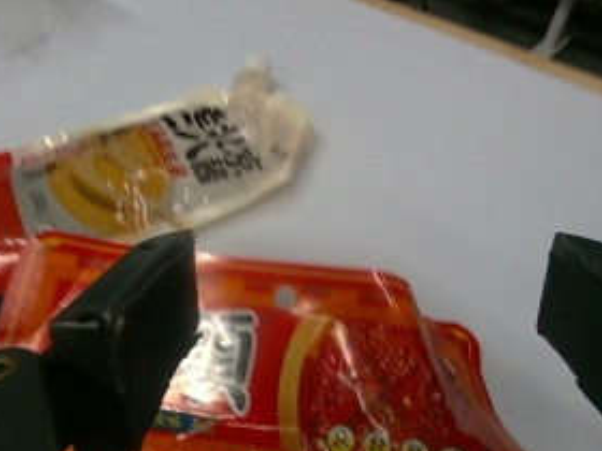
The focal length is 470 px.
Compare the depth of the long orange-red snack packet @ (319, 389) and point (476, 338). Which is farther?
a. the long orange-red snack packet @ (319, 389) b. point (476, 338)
b

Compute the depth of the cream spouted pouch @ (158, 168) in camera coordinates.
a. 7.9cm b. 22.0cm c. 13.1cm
b

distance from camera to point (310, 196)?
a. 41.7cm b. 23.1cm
b

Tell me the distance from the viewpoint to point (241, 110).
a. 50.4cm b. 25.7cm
b

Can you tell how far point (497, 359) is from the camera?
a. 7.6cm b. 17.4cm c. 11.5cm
b

